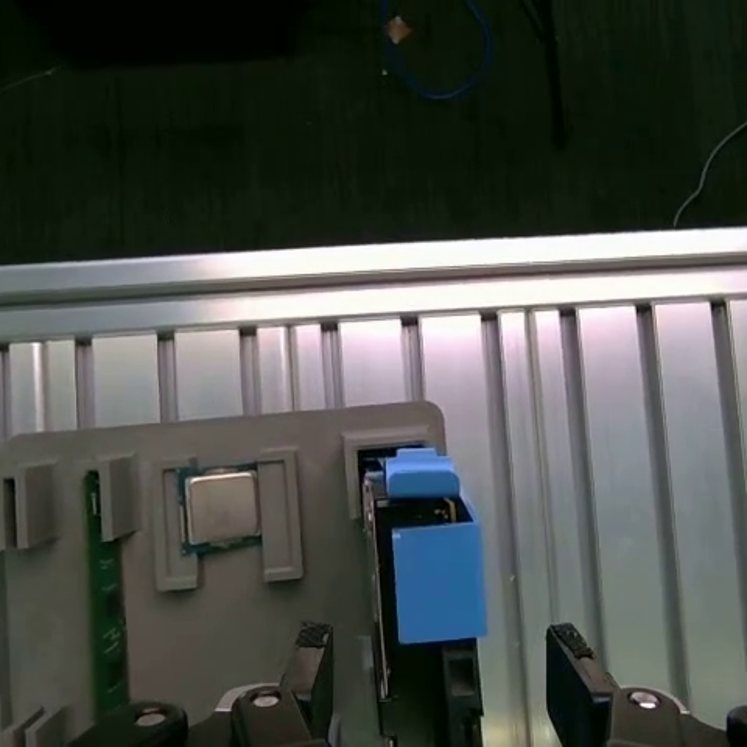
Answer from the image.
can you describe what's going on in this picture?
a grey holder with a processor, a green circuit board and a part with a blue plastic piece sits on a ribbed silver metal surface. two black gripper fingers reach in from the bottom edge. beyond the metal surface it's dark, with a few loose cables visible.

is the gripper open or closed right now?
the gripper is open, with a wide gap between its fingers.

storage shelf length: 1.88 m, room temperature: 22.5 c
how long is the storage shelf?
the storage shelf is 1.88 m long.

Depth comparison between the thing seen at [430, 584] and the thing seen at [220, 506]: which is farther?
thing seen at [220, 506]

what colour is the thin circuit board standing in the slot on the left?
green

